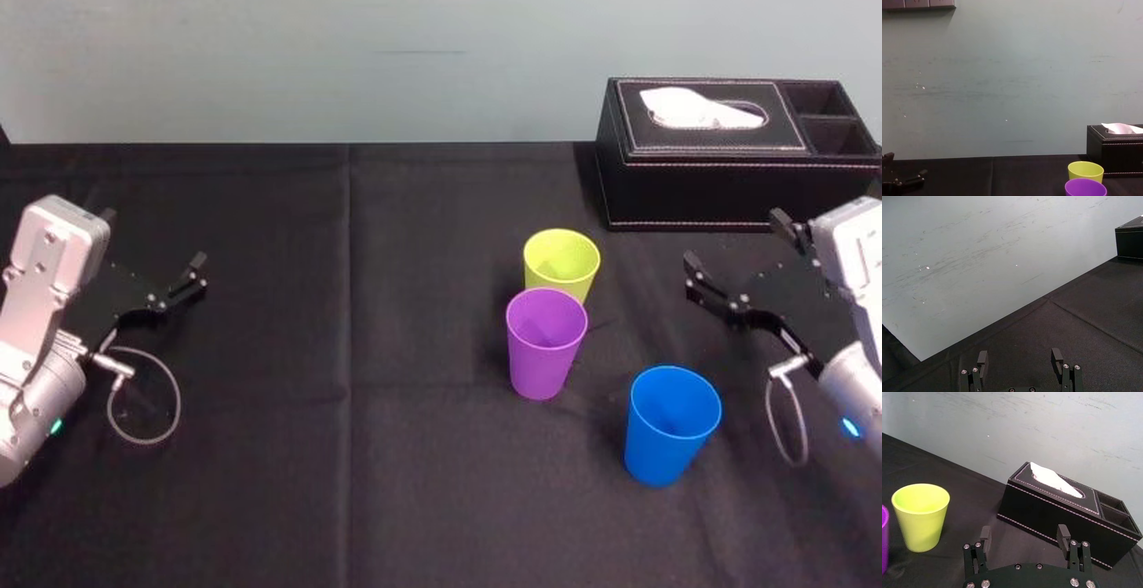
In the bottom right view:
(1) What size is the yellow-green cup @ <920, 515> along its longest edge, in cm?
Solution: It's 9.3 centimetres long.
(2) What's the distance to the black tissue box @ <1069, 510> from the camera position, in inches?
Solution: Approximately 10.7 inches.
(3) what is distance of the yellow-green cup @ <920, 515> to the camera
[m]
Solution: Close to 0.178 metres.
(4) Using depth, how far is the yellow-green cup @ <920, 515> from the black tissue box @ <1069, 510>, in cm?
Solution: 22.0 centimetres
